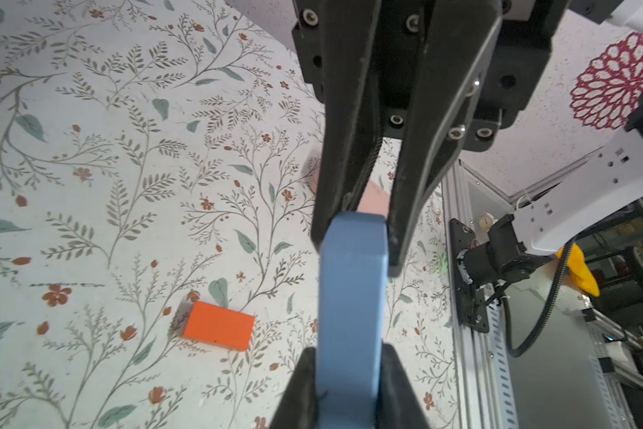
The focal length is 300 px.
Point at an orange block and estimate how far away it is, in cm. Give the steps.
Position in the image: (221, 326)
Edge pixels: (188, 318), (251, 334)
Size in pixels = sqrt((251 - 188)^2 + (334 - 318)^2) = 65 px
Physical size: about 5.9 cm
Distance = focal length * physical size / size in pixels = 300 * 5.9 / 65 = 27.2 cm
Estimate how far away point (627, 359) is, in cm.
85.0
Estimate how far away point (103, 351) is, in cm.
24.5
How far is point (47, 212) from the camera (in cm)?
26.6
